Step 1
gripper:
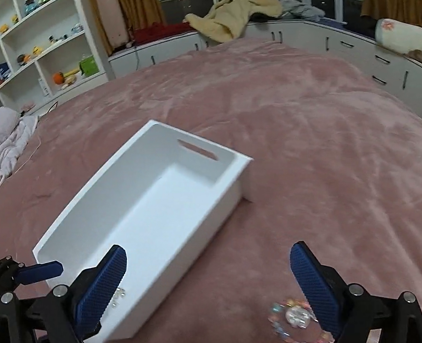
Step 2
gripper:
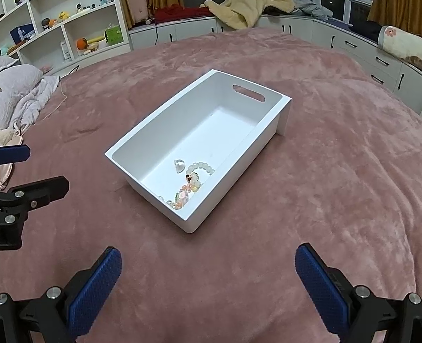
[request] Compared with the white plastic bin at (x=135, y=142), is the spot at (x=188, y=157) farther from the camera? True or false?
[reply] true
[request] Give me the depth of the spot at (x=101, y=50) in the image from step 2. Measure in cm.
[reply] 106.7 centimetres
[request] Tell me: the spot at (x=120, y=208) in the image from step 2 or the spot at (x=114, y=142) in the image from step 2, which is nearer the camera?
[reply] the spot at (x=120, y=208) in the image from step 2
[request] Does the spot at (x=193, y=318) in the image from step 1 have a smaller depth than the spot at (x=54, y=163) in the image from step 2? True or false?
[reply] true
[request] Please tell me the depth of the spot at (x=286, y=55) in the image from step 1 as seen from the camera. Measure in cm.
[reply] 67.1 centimetres
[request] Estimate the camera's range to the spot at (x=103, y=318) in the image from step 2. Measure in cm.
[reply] 23.4 centimetres
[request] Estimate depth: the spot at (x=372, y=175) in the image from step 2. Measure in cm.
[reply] 34.8 centimetres
